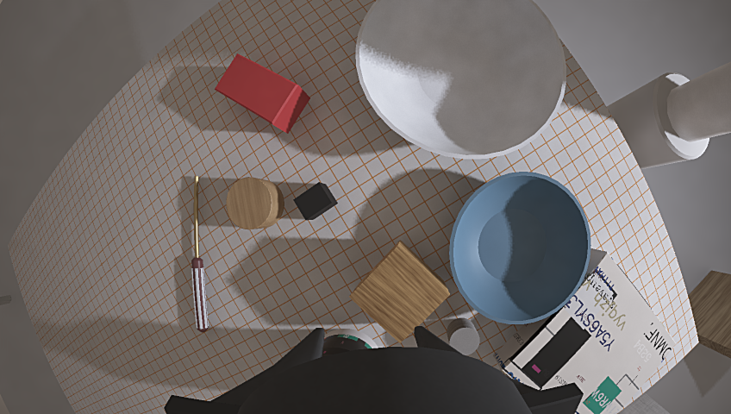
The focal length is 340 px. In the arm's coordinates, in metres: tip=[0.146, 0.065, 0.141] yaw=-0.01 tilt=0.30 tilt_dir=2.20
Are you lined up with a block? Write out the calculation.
Block: at (400, 291)
Where the gripper would land: (390, 274)
Offset right in the picture ≈ 0.007 m
Offset up in the picture ≈ -0.013 m
Picture right, in the arm's axes = (cos(yaw), sin(yaw)) = (cos(-0.01), sin(-0.01)) = (1.000, -0.010)
Picture up, in the arm's axes = (-sin(yaw), cos(yaw)) = (0.010, 1.000)
Move = offset right × picture right + offset up × picture up = 0.007 × (1.000, -0.010) + (-0.013) × (0.010, 1.000) = (0.007, -0.013) m
Goal = tip + move = (0.146, 0.065) + (0.007, -0.013) = (0.153, 0.052) m
Length of the move = √(0.007² + (-0.013)²) = 0.015 m
Lined up (within 0.02 m)? 0.015 < 0.02, so yes
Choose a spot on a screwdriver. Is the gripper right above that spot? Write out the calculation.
Screwdriver: at (198, 272)
Where the gripper would land: (390, 274)
Offset right in the picture ≈ -0.184 m
Offset up in the picture ≈ -0.016 m
Picture right, in the arm's axes = (cos(yaw), sin(yaw)) = (cos(-0.01), sin(-0.01)) = (1.000, -0.010)
Picture up, in the arm's axes = (-sin(yaw), cos(yaw)) = (0.010, 1.000)
Move = offset right × picture right + offset up × picture up = -0.184 × (1.000, -0.010) + (-0.016) × (0.010, 1.000) = (-0.184, -0.014) m
Goal = tip + move = (0.146, 0.065) + (-0.184, -0.014) = (-0.038, 0.051) m
Length of the move = √((-0.184)² + (-0.014)²) = 0.185 m
Lined up (within 0.02 m)? 0.185 ≥ 0.02, so no
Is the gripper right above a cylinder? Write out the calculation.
Cylinder: at (463, 335)
Where the gripper would land: (390, 274)
Offset right in the picture ≈ 0.057 m
Offset up in the picture ≈ -0.054 m
Picture right, in the arm's axes = (cos(yaw), sin(yaw)) = (cos(-0.01), sin(-0.01)) = (1.000, -0.010)
Picture up, in the arm's axes = (-sin(yaw), cos(yaw)) = (0.010, 1.000)
Move = offset right × picture right + offset up × picture up = 0.057 × (1.000, -0.010) + (-0.054) × (0.010, 1.000) = (0.056, -0.055) m
Goal = tip + move = (0.146, 0.065) + (0.056, -0.055) = (0.202, 0.010) m
Length of the move = √(0.056² + (-0.055)²) = 0.078 m
Lined up (within 0.02 m)? 0.078 ≥ 0.02, so no
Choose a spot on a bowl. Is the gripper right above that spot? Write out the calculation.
Bowl: at (520, 247)
Where the gripper would land: (390, 274)
Offset right in the picture ≈ 0.107 m
Offset up in the picture ≈ 0.013 m
Picture right, in the arm's axes = (cos(yaw), sin(yaw)) = (cos(-0.01), sin(-0.01)) = (1.000, -0.010)
Picture up, in the arm's axes = (-sin(yaw), cos(yaw)) = (0.010, 1.000)
Move = offset right × picture right + offset up × picture up = 0.107 × (1.000, -0.010) + 0.013 × (0.010, 1.000) = (0.107, 0.012) m
Goal = tip + move = (0.146, 0.065) + (0.107, 0.012) = (0.253, 0.077) m
Length of the move = √(0.107² + 0.012²) = 0.108 m
Lined up (within 0.02 m)? 0.108 ≥ 0.02, so no
